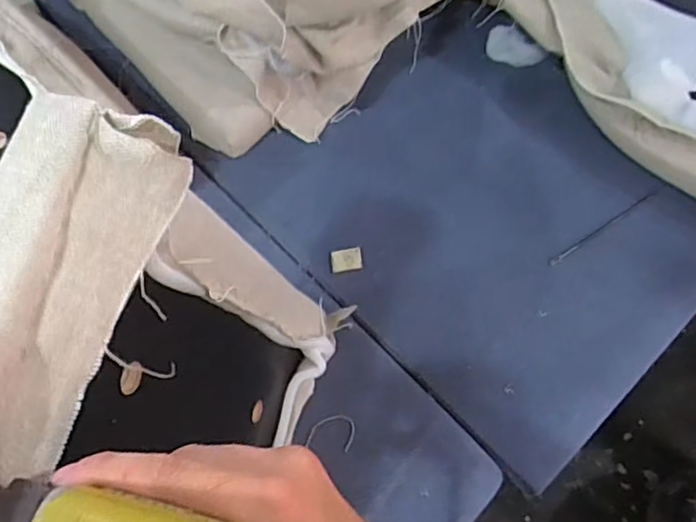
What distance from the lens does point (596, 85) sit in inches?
29.04

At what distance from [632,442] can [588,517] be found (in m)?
0.20

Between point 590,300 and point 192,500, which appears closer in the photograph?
point 192,500

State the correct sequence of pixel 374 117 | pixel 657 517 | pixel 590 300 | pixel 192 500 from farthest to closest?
pixel 657 517 → pixel 374 117 → pixel 590 300 → pixel 192 500

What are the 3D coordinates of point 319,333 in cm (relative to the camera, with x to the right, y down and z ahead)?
(-3.0, 7.7, 66.0)

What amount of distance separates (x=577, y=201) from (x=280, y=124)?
38.6 centimetres

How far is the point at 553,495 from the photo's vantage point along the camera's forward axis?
1346 mm

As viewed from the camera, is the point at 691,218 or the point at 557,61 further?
the point at 557,61

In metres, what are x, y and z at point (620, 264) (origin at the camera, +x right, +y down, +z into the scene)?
(0.332, 0.004, 0.753)

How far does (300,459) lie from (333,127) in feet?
1.93

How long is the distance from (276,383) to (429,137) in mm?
389

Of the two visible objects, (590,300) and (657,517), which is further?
(657,517)

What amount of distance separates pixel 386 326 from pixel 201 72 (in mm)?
373

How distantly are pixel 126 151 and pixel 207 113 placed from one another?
0.47 meters

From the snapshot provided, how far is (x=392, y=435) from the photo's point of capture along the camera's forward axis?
2.244 feet

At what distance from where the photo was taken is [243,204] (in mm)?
791

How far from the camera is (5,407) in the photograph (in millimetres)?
282

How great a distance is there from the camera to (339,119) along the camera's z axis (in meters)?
0.81

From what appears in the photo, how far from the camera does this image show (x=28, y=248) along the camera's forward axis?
0.28 meters

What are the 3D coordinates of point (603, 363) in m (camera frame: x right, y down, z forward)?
(0.293, 0.117, 0.710)

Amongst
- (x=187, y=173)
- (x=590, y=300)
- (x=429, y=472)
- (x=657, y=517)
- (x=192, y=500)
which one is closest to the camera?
(x=192, y=500)

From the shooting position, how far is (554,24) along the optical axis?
29.09 inches

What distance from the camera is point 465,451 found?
67.4 cm
